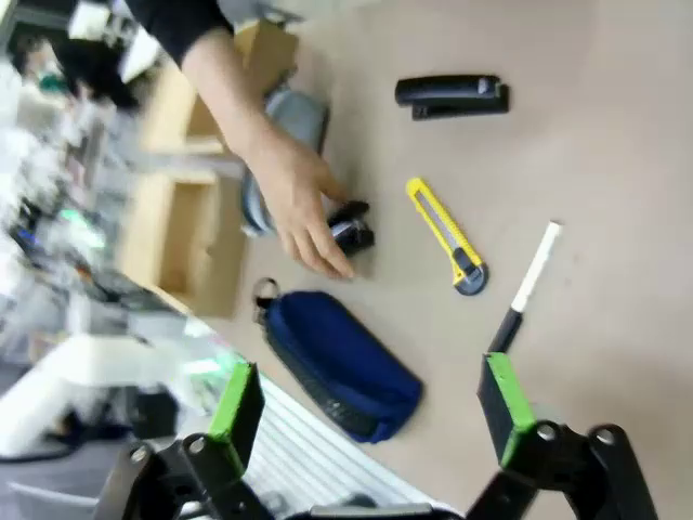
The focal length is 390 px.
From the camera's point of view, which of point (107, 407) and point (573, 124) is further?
point (107, 407)

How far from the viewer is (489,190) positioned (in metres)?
0.374

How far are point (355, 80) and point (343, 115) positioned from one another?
0.176 ft

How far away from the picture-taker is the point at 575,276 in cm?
31.2

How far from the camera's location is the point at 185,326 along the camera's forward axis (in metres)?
2.404

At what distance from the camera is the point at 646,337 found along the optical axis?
0.262 m

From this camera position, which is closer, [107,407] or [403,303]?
[403,303]

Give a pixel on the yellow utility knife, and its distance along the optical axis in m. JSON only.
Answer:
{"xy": [444, 233], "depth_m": 0.406}

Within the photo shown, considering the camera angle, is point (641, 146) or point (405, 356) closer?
point (641, 146)

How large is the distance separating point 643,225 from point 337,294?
36.2cm

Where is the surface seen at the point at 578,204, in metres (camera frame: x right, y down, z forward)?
(0.210, -0.058, 0.312)

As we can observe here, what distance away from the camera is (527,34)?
0.343 metres

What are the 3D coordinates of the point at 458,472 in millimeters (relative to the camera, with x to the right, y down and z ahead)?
(119, 216, 370)

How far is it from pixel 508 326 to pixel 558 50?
0.286 meters

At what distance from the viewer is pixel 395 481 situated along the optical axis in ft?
1.906

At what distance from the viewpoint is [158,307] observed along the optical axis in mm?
2302

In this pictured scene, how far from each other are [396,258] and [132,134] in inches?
184.91

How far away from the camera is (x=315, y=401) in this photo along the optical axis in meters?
0.395
